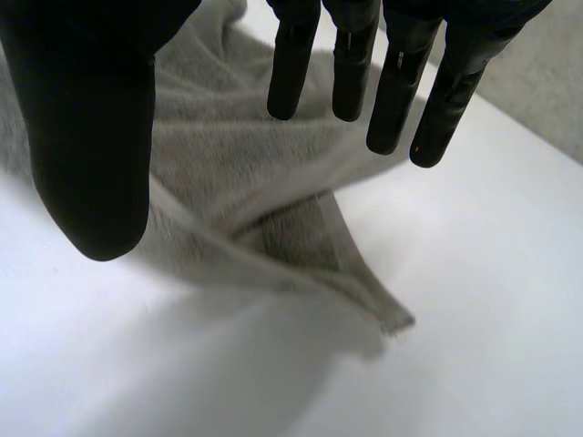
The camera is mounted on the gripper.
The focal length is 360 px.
<question>Any idea how far the spot at pixel column 575, row 107 is from the spot at pixel column 575, row 309, in meters?</question>
<answer>roughly 0.341 metres</answer>
<question>Please compute the straight-line distance between the spot at pixel column 443, row 372 and the spot at pixel column 576, row 224. In meters, please.</question>
<answer>roughly 0.296 metres</answer>
<question>Tell me how far into the scene the spot at pixel column 576, row 224 sits, measured from the camera. In meters, please.</question>
<answer>roughly 0.443 metres</answer>
<question>Estimate how far from the lens the spot at pixel column 443, row 372 is. In meters, please.</question>
<answer>roughly 0.301 metres</answer>
<question>How far away does the spot at pixel column 274, row 393 sit from the point where this was shot, in meters?</question>
<answer>roughly 0.262 metres</answer>
